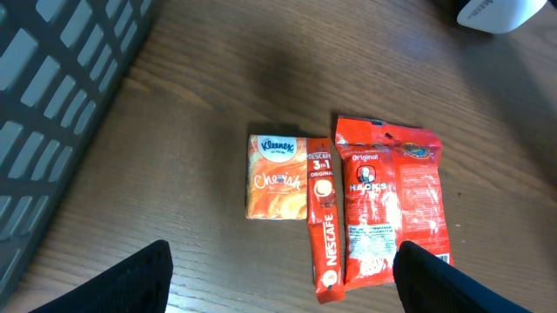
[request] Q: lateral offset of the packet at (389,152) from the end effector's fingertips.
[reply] 4.1 in right
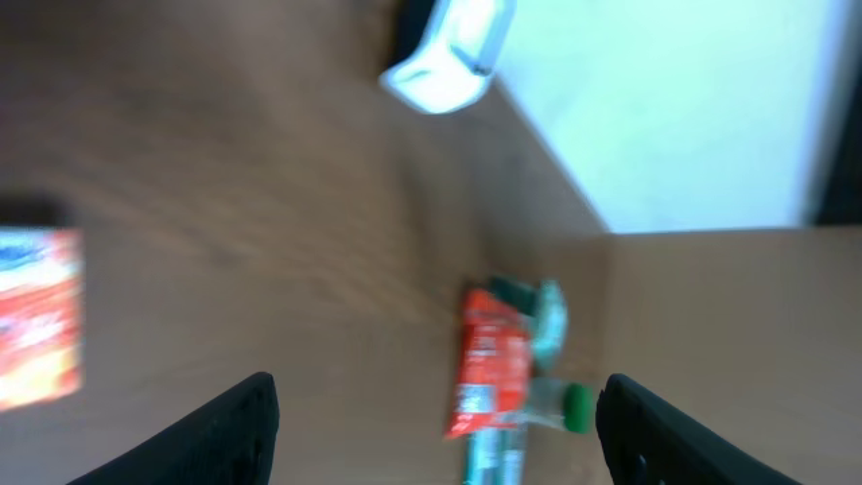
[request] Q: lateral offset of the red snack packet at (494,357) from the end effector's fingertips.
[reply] 2.7 in right
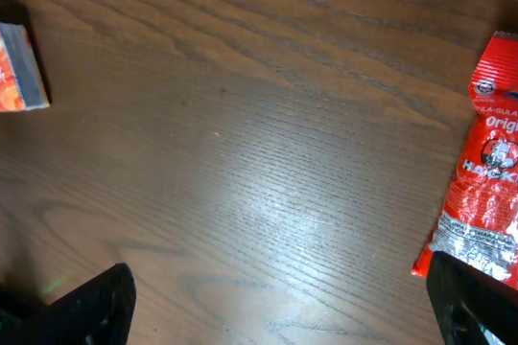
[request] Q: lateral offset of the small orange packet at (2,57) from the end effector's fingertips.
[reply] 9.3 in left
